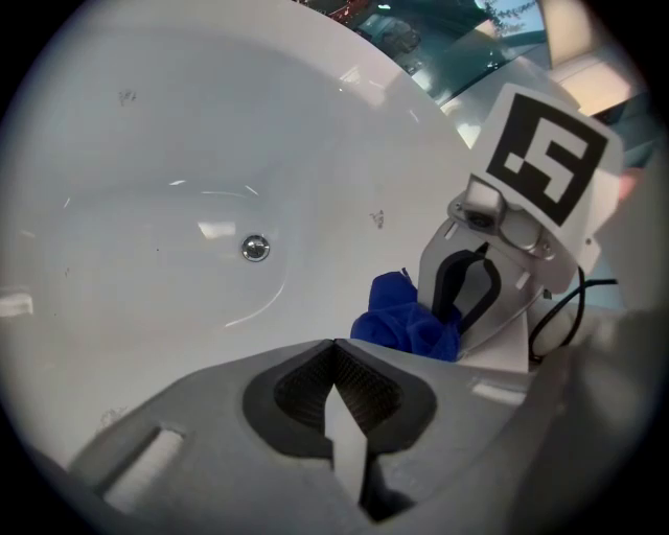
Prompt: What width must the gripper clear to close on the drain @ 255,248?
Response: I'd say 0.071 metres.

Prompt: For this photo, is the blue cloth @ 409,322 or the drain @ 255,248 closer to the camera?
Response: That's the blue cloth.

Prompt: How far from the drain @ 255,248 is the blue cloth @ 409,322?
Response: Somewhere around 0.359 metres.

